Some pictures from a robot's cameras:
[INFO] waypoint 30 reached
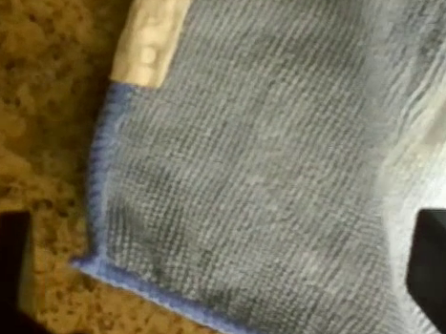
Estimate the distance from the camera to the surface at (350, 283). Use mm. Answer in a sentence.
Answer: From the viewpoint of this photo, the surface at (350, 283) is 198 millimeters away.
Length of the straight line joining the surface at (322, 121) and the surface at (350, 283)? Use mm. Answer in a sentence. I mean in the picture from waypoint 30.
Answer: The surface at (350, 283) lies at a distance from the surface at (322, 121) of about 44 millimeters.
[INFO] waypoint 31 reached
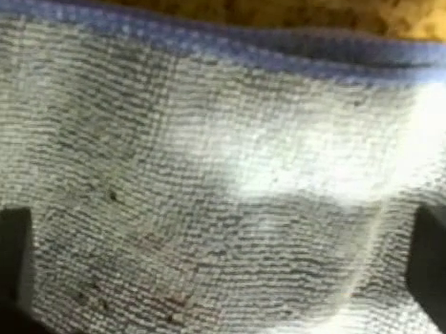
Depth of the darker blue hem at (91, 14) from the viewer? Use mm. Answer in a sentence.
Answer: Seen from the camera, the darker blue hem at (91, 14) lies at a depth of 157 millimeters.
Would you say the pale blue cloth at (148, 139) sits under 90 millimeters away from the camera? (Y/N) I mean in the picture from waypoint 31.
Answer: N
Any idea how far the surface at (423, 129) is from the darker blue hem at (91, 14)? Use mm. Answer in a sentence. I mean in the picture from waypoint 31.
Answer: The Euclidean distance from the surface at (423, 129) to the darker blue hem at (91, 14) measures 84 millimeters.
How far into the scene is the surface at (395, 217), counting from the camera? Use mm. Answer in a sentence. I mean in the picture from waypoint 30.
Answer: The distance from the camera to the surface at (395, 217) is 198 millimeters.
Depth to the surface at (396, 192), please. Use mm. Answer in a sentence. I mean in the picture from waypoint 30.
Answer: The estimated depth of the surface at (396, 192) from the camera is 197 millimeters.
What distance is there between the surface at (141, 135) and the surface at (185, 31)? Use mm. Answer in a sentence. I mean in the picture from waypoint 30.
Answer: A string stretched from the surface at (141, 135) to the surface at (185, 31) would measure 30 millimeters.
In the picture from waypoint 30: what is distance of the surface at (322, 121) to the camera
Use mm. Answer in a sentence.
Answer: Relative to the camera, the surface at (322, 121) sits at a depth of 192 millimeters.
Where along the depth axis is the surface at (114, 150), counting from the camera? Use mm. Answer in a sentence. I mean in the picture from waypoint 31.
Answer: The range from the camera to the surface at (114, 150) is 171 millimeters.
